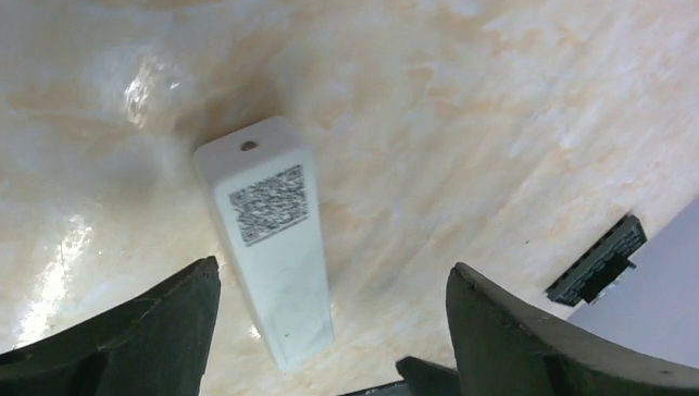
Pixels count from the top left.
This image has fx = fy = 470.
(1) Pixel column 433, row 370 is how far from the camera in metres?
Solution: Somewhere near 0.271 m.
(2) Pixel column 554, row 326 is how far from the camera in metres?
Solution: Somewhere near 0.095 m.
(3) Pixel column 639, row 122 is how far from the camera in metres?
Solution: Somewhere near 0.363 m.
